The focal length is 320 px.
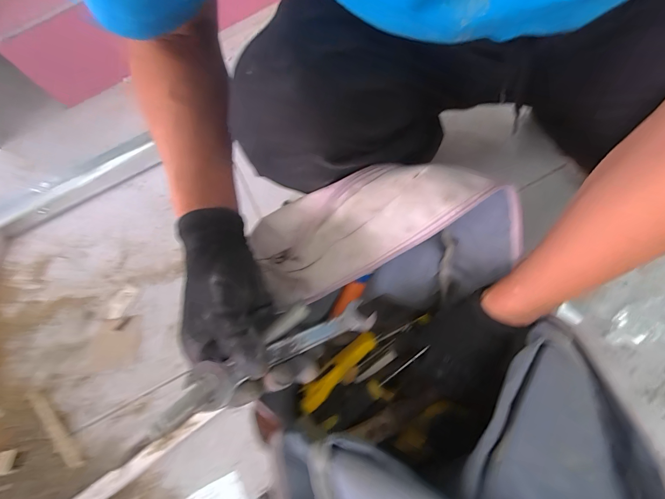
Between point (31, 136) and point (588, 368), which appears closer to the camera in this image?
point (588, 368)

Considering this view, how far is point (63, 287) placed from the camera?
564 millimetres

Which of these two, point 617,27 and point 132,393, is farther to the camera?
point 132,393

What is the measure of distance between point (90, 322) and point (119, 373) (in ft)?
0.380

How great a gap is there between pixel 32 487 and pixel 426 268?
604 mm

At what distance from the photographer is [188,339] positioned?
234 mm

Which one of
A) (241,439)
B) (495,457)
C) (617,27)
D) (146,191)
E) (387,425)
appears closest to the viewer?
(495,457)

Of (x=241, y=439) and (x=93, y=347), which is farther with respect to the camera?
(x=93, y=347)

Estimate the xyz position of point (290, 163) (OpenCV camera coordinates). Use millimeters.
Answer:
(-31, -64, 234)

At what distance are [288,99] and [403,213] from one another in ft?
0.401

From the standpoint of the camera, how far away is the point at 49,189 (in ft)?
2.079

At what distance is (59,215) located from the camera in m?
0.616

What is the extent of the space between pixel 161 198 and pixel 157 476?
1.524 feet

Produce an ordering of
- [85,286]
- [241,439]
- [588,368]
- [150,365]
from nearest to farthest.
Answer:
[588,368]
[241,439]
[150,365]
[85,286]

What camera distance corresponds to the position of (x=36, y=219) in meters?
0.617

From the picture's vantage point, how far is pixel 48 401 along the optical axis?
1.584 feet

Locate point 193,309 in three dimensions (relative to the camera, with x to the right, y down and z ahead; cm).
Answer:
(-10.3, 4.5, 23.5)

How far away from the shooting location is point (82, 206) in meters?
0.613

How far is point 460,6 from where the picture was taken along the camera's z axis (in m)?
0.185

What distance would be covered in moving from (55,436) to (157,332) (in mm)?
190

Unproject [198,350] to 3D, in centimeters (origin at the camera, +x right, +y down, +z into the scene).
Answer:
(-9.9, 7.5, 23.3)

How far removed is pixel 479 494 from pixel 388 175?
234 mm

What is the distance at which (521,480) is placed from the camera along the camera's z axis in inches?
7.90
